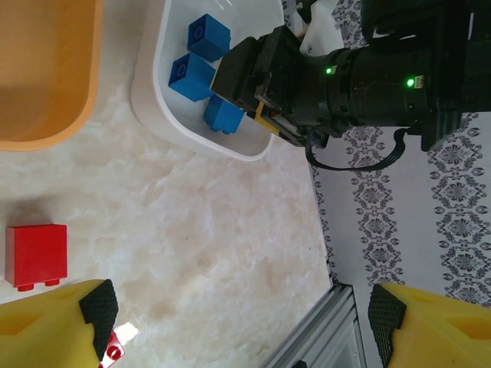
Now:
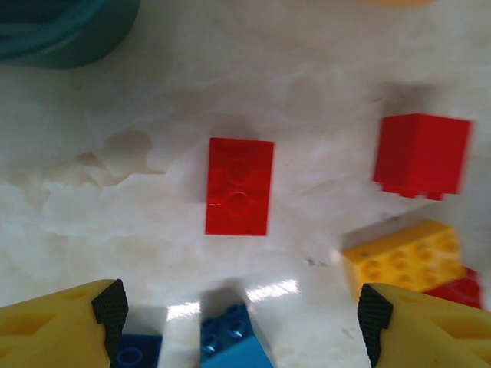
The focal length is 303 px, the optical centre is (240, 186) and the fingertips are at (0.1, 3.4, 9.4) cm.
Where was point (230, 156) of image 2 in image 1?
out of view
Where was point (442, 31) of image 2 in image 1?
[50, 158]
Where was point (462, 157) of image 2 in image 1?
[66, 251]
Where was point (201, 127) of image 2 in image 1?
out of view
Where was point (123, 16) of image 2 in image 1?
out of view
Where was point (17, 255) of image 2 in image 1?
out of view
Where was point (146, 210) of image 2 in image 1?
out of view
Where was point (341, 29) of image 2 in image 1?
out of view
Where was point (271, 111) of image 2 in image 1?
out of view
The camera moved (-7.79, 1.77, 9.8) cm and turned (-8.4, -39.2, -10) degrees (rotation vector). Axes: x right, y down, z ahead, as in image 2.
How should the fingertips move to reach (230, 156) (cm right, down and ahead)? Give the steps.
Same point in image 1: out of view, so can't triangulate
Estimated depth ≈ 14.6 cm
Right of the camera = (x - centre x) × depth / focal length = (230 - 240) × 14.6 / 303 = -0.5 cm
Down from the camera = (y - centre y) × depth / focal length = (156 - 186) × 14.6 / 303 = -1.4 cm
Offset = (right, down, depth) - fingertips = (-0.5, -1.4, 14.6) - (0.1, 3.4, 9.4) = (-0.6, -4.8, 5.2) cm
Is that point where the fingertips would close? no
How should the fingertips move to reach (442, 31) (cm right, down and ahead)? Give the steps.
Same point in image 1: (50, 158)
Lens distortion: small
Corrected for the turn = (50, 158) rotated by (8.4, 39.2, 10) degrees = (286, 106)
Parallax in x = 286 - 442 = -156 px
Pixels from centre = 286 - 240 = 46 px
Depth = (focal length × move right - pixels from centre × move ahead) / parallax = (303 × (-7.79) - 46 × 9.8) / (-156) = (-2360.37 - 450.8) / (-156) = -2811.17 / (-156) = 18.0 cm
Right of the camera ≈ 12.2 cm
Down from the camera ≈ -9.3 cm
Offset = (right, down, depth) - fingertips = (12.2, -9.3, 18.0) - (0.1, 3.4, 9.4) = (12.1, -12.7, 8.6) cm
Is that point where the fingertips would close? no
